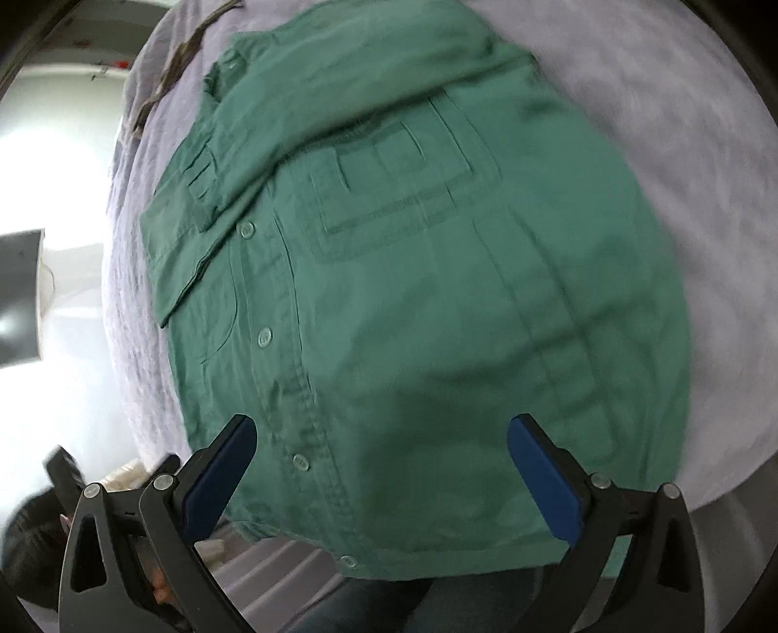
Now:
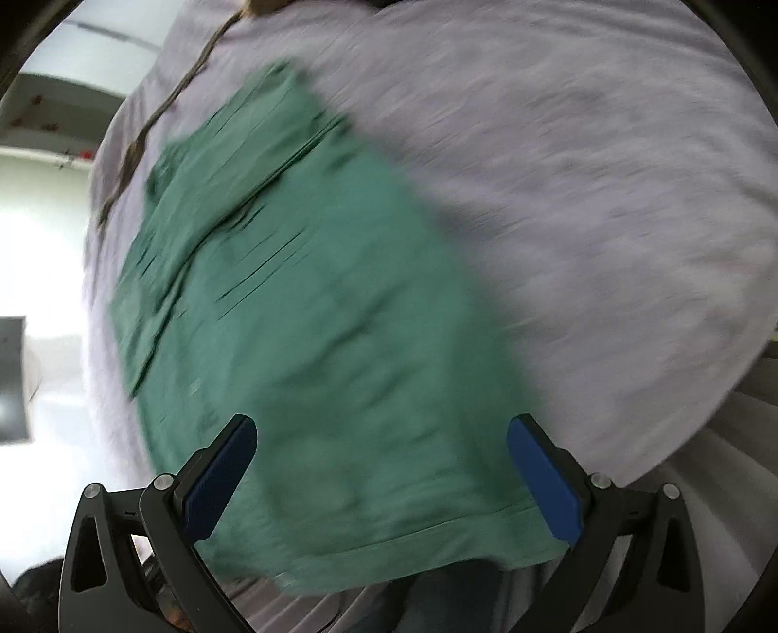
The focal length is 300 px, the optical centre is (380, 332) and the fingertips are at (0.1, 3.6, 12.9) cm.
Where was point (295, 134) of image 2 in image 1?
[459, 50]
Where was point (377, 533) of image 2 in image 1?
[501, 540]
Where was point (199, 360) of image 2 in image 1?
[276, 302]
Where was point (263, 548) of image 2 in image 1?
[331, 531]
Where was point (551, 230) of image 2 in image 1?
[736, 295]
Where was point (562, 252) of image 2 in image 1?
[739, 318]
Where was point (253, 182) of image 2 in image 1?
[388, 93]
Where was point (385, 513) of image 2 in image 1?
[528, 525]
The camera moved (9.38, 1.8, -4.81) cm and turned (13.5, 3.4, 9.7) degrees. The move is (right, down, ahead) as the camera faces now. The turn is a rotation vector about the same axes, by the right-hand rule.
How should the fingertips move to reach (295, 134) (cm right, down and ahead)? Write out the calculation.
Same point in image 1: (459, 50)
Lens distortion: too large to triangulate
Depth by eye ≈ 22.9 cm
Right of the camera ≈ -8.1 cm
Down from the camera ≈ -18.7 cm
From the fingertips = (right, down, depth) - fingertips = (-8.1, -18.7, 22.9) - (0.1, 3.6, 12.9) = (-8.2, -22.3, 10.0) cm
Would the fingertips close on that exact spot? no
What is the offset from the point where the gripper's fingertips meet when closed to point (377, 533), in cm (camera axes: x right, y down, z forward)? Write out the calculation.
Same point in image 1: (501, 540)
Lens distortion: too large to triangulate
Depth by eye ≈ 17.0 cm
Right of the camera ≈ -0.2 cm
Down from the camera ≈ 13.6 cm
From the fingertips = (right, down, depth) - fingertips = (-0.2, 13.6, 17.0) - (0.1, 3.6, 12.9) = (-0.3, 10.0, 4.1) cm
Would the fingertips close on that exact spot? no
